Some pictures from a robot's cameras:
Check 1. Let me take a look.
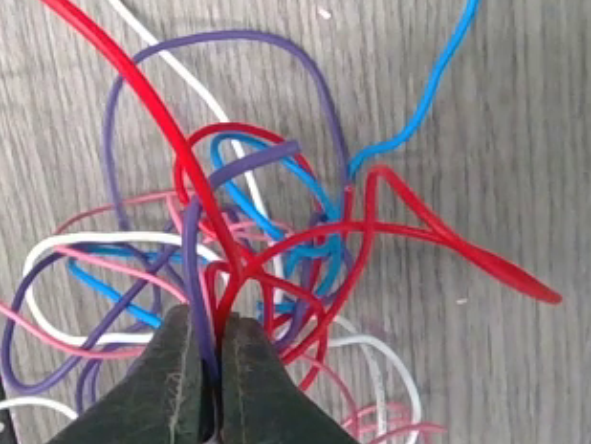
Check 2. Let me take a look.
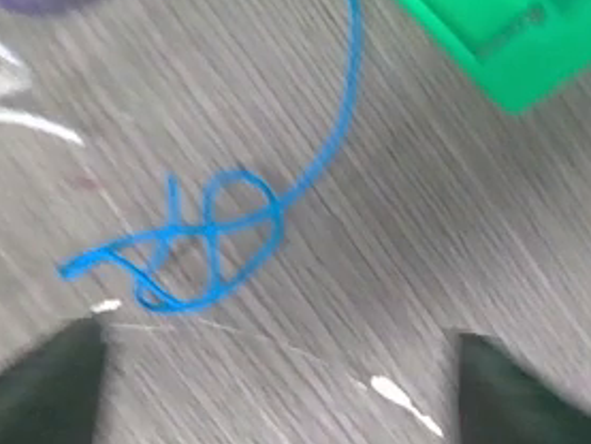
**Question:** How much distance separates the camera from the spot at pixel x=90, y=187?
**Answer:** Depth: 25.8 centimeters.

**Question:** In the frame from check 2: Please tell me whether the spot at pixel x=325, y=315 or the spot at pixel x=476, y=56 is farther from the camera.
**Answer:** The spot at pixel x=325, y=315 is farther.

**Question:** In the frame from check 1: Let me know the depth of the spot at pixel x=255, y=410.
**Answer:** It's roughly 9.5 centimeters from the lens.

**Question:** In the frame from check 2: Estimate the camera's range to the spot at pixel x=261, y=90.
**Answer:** The depth is 24.9 centimeters.

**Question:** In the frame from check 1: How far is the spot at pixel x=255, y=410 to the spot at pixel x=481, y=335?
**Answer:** Straight line: 12.5 centimeters.

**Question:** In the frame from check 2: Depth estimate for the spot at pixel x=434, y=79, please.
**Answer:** The spot at pixel x=434, y=79 sits about 24.4 centimeters away.

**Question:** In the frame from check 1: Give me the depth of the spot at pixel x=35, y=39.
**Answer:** The camera is 20.3 centimeters from the spot at pixel x=35, y=39.

